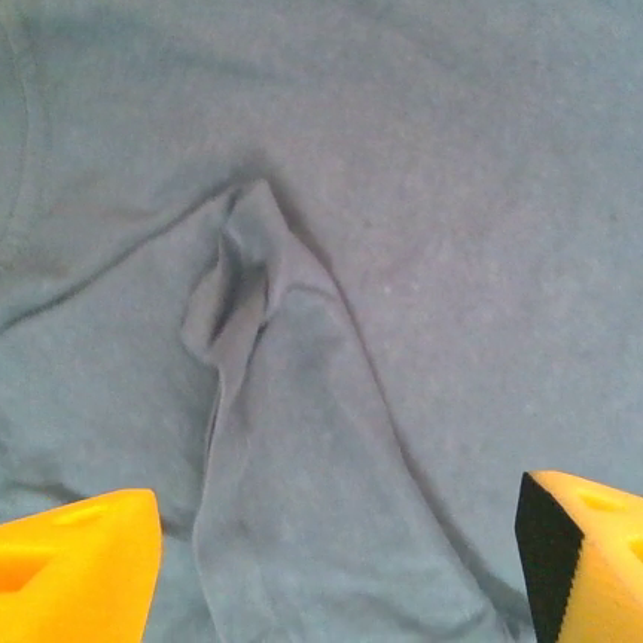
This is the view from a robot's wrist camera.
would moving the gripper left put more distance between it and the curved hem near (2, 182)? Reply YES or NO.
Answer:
NO
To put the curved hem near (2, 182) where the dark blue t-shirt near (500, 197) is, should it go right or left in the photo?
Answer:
right
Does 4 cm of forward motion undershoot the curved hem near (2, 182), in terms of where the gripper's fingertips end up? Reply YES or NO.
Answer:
YES
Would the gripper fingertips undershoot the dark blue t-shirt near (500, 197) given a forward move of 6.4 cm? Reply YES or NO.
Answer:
YES
